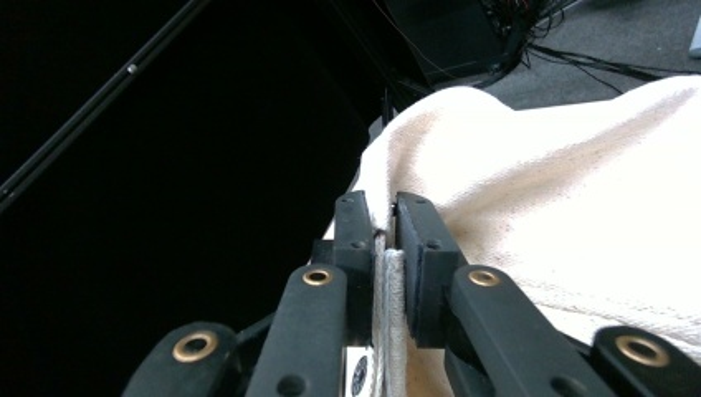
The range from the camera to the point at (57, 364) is 95.8 centimetres.
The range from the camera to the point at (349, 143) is 155.9 centimetres.
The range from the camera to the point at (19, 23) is 84.4 centimetres.
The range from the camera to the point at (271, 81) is 128.2 centimetres.
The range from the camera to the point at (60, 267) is 94.3 centimetres.
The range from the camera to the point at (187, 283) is 114.2 centimetres.
